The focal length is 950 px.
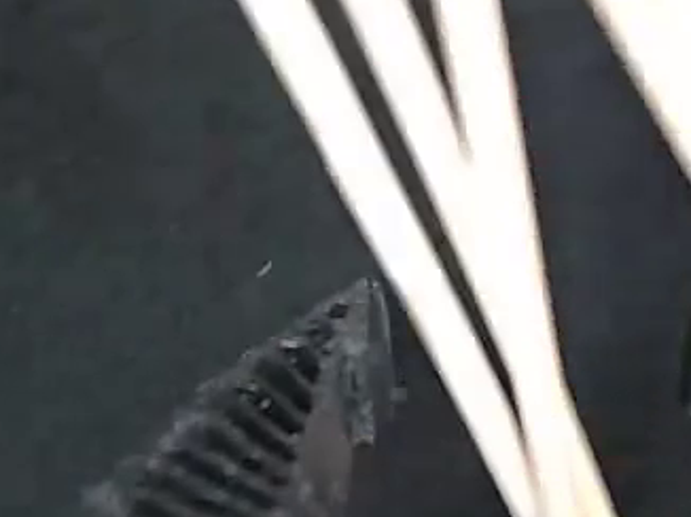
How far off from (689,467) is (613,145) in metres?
0.05

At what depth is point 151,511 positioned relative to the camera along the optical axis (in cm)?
9.7

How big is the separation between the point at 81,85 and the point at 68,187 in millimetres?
13

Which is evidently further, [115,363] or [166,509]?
[115,363]

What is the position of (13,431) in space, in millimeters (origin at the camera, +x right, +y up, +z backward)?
(-43, -23, -137)

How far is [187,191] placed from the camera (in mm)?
126

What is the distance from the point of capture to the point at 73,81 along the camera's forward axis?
0.12m

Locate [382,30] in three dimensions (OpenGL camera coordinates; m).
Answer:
(0.004, 0.029, -0.119)

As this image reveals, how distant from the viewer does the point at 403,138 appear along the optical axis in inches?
4.87

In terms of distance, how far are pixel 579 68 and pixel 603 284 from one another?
31 millimetres

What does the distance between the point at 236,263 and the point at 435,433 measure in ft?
0.12

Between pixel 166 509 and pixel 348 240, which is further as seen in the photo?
pixel 348 240

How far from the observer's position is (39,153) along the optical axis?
12.4 centimetres

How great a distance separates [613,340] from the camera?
0.444 ft

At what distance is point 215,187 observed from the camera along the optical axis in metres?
0.13

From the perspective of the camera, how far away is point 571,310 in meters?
0.13

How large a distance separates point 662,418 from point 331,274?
0.06m

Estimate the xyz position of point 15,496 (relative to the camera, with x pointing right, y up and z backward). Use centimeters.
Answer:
(-4.4, -3.2, -14.0)

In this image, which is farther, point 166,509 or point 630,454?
point 630,454

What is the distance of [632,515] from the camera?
0.478ft

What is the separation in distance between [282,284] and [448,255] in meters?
0.02
